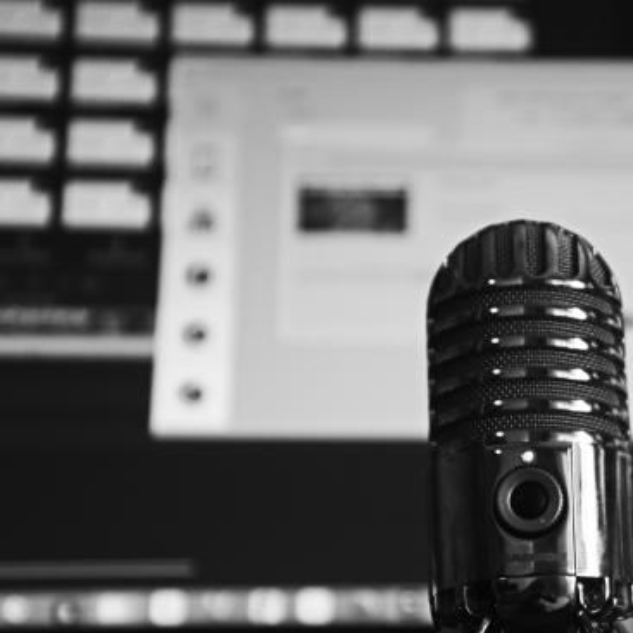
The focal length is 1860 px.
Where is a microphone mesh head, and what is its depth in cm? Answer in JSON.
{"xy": [525, 338], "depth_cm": 46.9}
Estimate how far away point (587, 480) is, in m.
0.468
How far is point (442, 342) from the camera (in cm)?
47.8
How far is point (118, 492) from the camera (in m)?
0.701
